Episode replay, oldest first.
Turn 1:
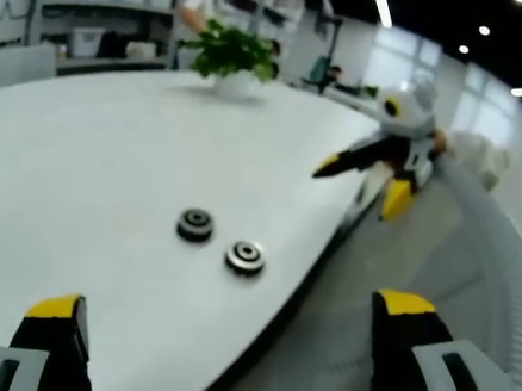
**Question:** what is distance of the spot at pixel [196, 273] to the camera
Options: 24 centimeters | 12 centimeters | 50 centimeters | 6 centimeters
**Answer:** 24 centimeters

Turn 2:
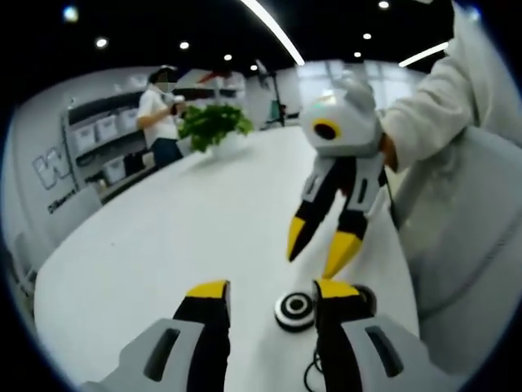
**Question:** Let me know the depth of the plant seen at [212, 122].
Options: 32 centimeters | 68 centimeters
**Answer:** 68 centimeters

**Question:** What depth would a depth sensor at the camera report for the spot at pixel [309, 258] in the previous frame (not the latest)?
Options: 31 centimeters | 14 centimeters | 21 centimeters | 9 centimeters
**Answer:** 31 centimeters

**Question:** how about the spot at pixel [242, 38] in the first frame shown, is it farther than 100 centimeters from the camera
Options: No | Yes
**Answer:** No

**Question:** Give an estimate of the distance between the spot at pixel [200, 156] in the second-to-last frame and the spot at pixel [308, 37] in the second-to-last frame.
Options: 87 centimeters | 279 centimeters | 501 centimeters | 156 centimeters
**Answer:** 501 centimeters

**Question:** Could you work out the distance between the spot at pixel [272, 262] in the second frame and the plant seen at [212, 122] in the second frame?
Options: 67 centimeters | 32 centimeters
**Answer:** 67 centimeters

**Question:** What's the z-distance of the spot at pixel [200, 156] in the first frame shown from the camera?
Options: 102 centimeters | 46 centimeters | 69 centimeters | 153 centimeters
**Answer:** 46 centimeters

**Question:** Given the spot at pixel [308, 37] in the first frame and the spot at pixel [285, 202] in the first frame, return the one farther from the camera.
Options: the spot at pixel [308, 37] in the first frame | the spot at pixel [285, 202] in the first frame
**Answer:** the spot at pixel [308, 37] in the first frame

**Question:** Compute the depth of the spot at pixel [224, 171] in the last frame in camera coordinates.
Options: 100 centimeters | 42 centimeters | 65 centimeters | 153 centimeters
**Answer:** 65 centimeters

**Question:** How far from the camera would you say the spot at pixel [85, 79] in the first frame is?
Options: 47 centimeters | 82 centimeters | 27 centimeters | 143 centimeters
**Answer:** 82 centimeters

